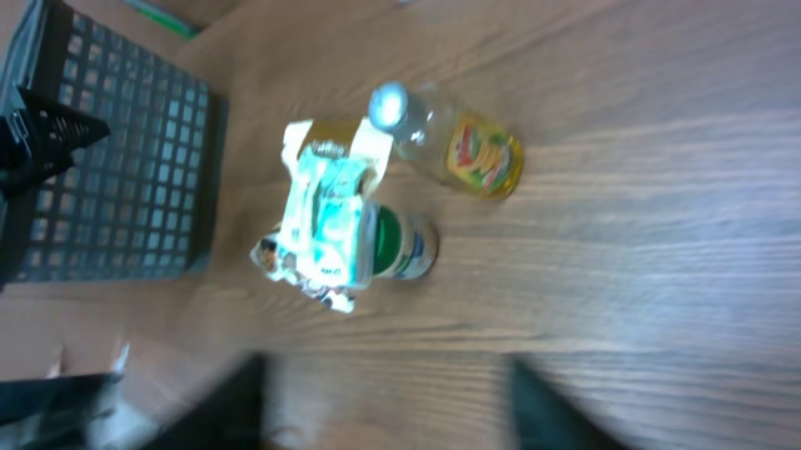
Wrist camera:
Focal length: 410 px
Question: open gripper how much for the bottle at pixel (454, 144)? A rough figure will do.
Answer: roughly 5 centimetres

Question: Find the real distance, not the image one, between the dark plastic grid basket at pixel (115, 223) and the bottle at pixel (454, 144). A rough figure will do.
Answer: roughly 53 centimetres

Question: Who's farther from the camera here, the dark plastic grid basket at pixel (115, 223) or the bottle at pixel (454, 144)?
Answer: the dark plastic grid basket

